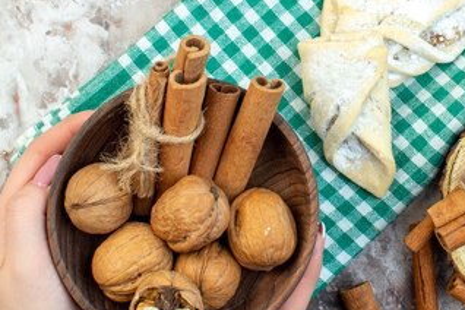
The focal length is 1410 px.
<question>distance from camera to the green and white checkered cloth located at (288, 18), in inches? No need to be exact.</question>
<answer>33 in</answer>
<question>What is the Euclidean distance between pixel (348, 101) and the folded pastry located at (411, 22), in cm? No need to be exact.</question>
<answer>6 cm</answer>
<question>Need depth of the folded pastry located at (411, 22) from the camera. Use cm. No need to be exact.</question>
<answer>82 cm</answer>
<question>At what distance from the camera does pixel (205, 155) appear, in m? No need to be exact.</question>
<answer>0.73 m</answer>
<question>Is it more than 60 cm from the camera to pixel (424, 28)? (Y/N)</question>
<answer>Y</answer>
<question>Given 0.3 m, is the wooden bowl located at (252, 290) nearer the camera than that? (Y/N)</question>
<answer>N</answer>
